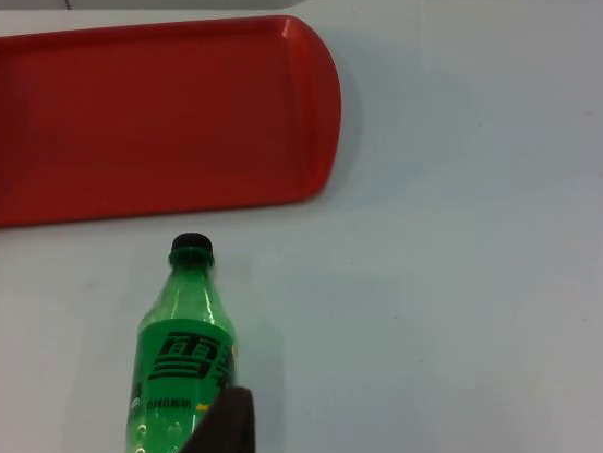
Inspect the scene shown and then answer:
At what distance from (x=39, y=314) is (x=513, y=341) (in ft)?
1.068

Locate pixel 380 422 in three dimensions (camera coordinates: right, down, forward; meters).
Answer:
(0.048, 0.121, 0.406)

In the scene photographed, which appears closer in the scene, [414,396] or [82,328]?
[414,396]

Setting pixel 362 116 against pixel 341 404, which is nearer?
pixel 341 404

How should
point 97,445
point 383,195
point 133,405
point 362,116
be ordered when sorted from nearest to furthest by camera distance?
point 133,405 → point 97,445 → point 383,195 → point 362,116

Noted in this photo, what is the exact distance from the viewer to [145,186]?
1.785 ft

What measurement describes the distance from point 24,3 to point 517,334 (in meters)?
0.644

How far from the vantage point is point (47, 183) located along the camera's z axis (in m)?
0.548

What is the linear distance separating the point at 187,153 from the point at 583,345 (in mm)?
340

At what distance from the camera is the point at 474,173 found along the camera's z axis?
0.548 m

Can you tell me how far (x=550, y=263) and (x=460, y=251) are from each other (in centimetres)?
6.2

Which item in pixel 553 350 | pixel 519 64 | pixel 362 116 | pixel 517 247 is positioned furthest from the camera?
pixel 519 64

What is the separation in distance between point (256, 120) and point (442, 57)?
0.197 m

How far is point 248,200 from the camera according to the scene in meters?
0.523

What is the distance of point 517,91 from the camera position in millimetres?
617

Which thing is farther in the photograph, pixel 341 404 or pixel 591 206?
pixel 591 206

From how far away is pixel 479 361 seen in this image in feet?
1.421

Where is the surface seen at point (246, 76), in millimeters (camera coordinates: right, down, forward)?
(-52, -142, 639)

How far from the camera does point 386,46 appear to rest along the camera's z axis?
670 millimetres

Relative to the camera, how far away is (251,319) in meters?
0.459

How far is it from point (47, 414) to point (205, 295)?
125 millimetres

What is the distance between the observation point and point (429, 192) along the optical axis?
53.5cm

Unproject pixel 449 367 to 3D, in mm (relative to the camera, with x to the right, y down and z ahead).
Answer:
(96, 91, 431)
